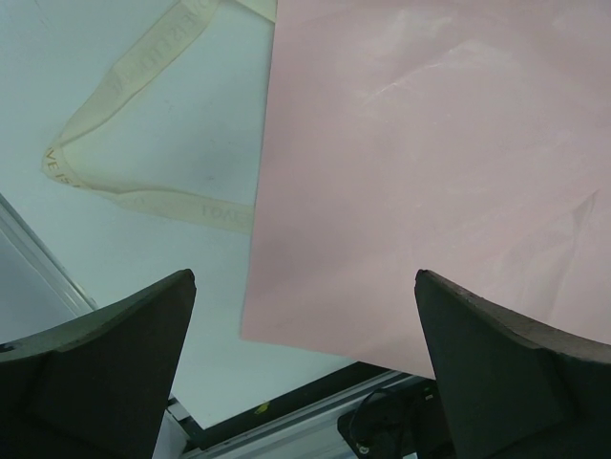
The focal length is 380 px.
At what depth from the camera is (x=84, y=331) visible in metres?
0.09

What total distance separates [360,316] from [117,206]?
0.765 ft

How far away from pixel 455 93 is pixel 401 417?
298 millimetres

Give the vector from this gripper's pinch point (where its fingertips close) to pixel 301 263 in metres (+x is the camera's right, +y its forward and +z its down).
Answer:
(-0.004, 0.175, 0.007)

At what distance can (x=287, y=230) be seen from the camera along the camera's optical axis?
31.5cm

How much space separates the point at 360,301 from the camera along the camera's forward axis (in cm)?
33.3

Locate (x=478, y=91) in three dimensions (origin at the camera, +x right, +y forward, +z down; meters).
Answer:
(0.124, 0.269, -0.104)

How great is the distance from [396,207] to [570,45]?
0.16 metres

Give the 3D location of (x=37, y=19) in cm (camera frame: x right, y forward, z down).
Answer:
(-20.1, 27.6, -16.0)

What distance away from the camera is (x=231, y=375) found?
1.209ft

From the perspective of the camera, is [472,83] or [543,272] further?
[543,272]

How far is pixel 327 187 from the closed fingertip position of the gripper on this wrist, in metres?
0.16

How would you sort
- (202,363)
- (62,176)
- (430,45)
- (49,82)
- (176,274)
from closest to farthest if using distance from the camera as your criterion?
(176,274), (430,45), (49,82), (62,176), (202,363)

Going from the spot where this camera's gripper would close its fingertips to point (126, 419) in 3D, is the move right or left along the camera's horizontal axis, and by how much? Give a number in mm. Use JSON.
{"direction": "left", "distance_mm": 45}

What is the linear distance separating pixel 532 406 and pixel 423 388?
31.8 centimetres

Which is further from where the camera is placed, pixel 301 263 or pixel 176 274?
pixel 301 263

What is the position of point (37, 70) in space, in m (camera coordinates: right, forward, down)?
(-0.210, 0.287, -0.128)

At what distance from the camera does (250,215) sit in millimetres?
314

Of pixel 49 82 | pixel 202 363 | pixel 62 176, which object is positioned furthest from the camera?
pixel 202 363

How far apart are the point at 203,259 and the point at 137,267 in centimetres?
6.3

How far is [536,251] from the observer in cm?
30.5

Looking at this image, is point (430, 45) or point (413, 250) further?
point (413, 250)

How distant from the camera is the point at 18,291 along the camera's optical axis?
13.83 inches

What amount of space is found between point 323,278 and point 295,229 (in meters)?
0.05

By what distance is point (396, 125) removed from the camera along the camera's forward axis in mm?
281

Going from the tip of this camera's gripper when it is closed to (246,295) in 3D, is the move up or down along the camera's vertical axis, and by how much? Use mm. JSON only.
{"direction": "down", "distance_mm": 37}

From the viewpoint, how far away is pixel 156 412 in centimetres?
11.3
